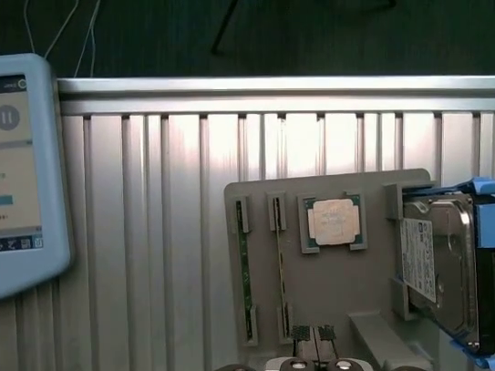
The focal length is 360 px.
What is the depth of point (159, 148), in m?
0.367
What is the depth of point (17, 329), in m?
0.374
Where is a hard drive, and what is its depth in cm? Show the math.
Pixel: (452, 275)
Opposite edges: (450, 193), (458, 342)
Size in the image = √((458 − 450)² + (342 − 193)²) = 149 px
Physical size ≈ 10.1 cm
Distance = focal length × physical size ÷ size in the image = 360 × 10.1 ÷ 149 = 24.4 cm
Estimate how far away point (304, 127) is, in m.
0.366
